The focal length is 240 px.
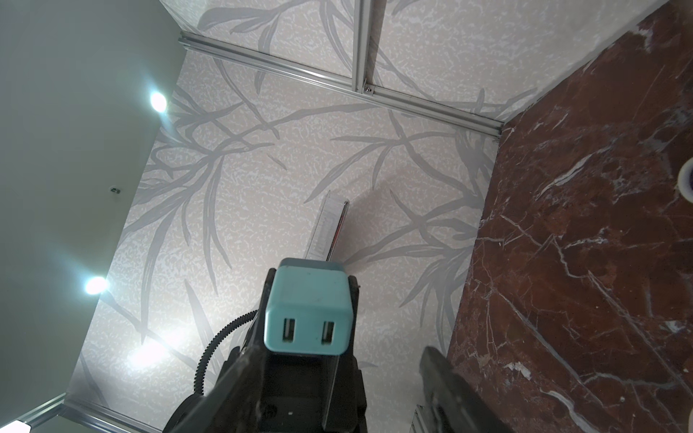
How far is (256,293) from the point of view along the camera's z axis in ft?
2.25

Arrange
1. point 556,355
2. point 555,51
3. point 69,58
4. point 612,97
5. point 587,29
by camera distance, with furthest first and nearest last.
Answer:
point 69,58, point 555,51, point 587,29, point 612,97, point 556,355

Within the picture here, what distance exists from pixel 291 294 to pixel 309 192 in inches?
23.65

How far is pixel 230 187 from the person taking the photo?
71.1 centimetres

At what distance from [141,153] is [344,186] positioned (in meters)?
0.59

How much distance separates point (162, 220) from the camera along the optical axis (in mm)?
710

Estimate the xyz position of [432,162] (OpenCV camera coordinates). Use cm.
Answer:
(26.9, -15.0, 69.4)

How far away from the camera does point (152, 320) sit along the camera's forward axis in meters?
0.69

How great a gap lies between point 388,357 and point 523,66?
27.57 inches

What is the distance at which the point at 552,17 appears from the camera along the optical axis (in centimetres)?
39.3

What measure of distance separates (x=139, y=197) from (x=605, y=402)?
1.00m

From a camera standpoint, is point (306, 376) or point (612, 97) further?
point (612, 97)

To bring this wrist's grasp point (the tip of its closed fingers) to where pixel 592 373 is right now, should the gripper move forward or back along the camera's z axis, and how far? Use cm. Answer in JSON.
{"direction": "forward", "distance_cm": 17.0}

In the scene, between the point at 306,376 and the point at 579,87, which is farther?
the point at 579,87

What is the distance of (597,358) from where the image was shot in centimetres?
26.4

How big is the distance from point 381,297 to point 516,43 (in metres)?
0.59

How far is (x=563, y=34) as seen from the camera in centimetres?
41.0

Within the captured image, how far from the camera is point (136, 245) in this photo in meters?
0.71

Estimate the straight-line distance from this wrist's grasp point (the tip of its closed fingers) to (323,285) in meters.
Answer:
0.04

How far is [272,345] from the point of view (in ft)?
0.37

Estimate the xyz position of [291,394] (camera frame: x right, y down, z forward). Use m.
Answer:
(-0.030, 0.108, 0.159)

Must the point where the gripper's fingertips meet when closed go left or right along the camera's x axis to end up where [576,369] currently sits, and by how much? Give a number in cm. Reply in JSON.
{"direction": "right", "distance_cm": 27.8}

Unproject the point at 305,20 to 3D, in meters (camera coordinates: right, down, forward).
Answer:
(-0.072, -0.424, 0.556)

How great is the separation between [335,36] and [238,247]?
56.6 centimetres

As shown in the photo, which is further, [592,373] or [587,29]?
[587,29]

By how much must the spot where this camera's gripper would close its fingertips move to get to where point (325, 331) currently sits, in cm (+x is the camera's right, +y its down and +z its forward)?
(-0.5, -0.1, 2.1)

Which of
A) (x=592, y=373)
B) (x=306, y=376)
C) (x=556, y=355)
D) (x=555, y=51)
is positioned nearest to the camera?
(x=306, y=376)
